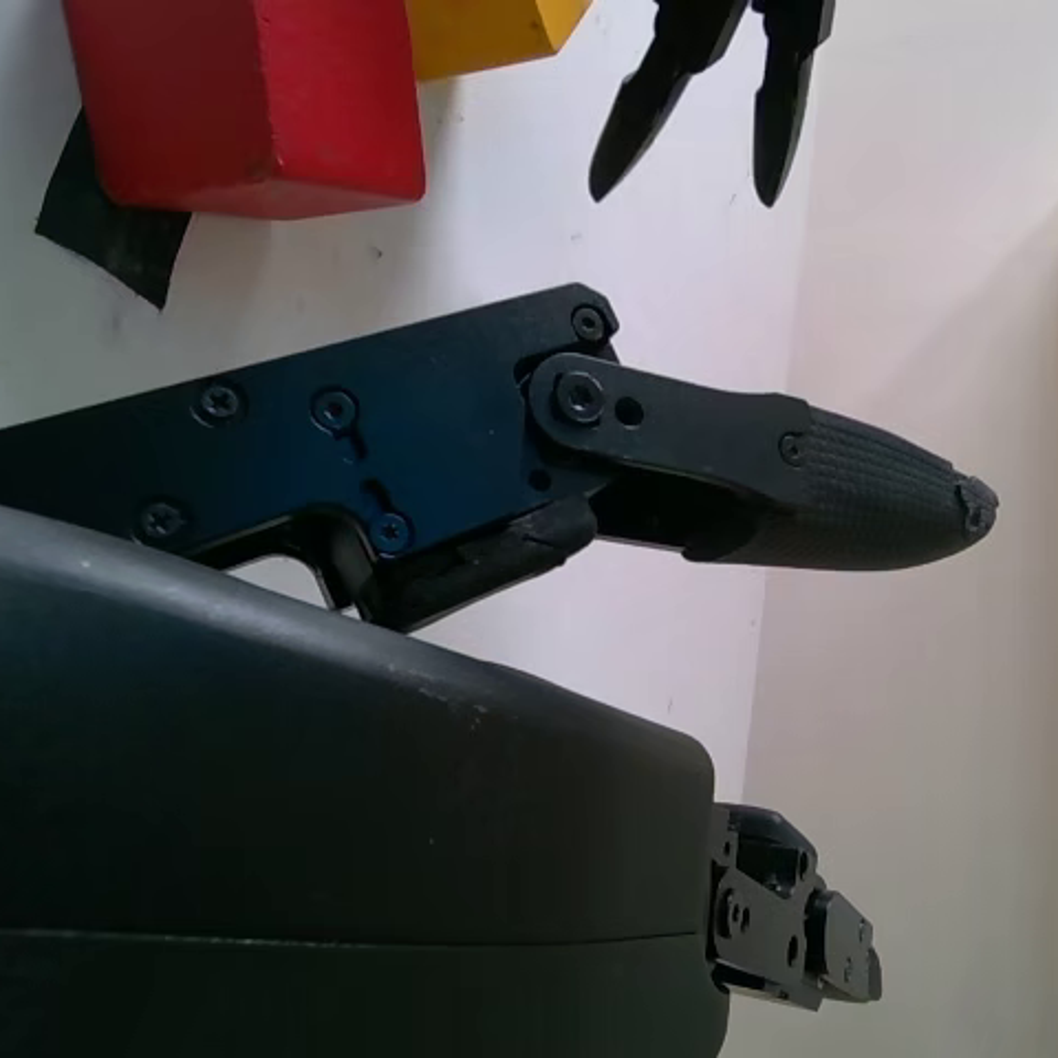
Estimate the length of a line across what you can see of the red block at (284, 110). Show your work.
Real size ≈ 6.4 cm
Endpoints: (87, 110), (417, 110)
Size in the image = 417 − 87 = 330 px
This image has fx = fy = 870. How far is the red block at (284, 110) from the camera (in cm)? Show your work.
Distance from the camera = focal length × real size ÷ size in the image = 870 × 6.4 ÷ 330 = 16.9 cm
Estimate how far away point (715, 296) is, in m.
0.48
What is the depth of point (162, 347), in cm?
18.8
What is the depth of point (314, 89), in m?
0.16
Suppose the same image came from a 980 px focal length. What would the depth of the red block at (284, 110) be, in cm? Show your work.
Distance from the camera = focal length × real size ÷ size in the image = 980 × 6.4 ÷ 330 = 19.0 cm
